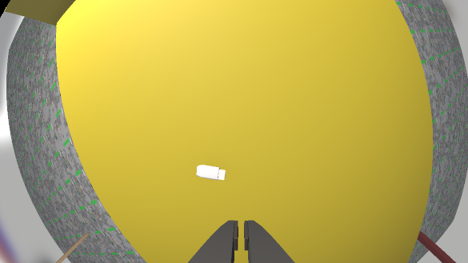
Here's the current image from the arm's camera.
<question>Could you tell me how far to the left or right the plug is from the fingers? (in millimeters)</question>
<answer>left: 40</answer>
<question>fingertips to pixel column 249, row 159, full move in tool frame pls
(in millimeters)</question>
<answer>right: 11, up: 1, forward: 132</answer>
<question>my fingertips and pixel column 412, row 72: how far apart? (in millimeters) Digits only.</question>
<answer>411</answer>
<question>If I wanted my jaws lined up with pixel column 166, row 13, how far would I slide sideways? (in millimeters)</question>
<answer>left: 112</answer>
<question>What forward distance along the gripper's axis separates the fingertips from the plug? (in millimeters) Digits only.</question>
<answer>119</answer>
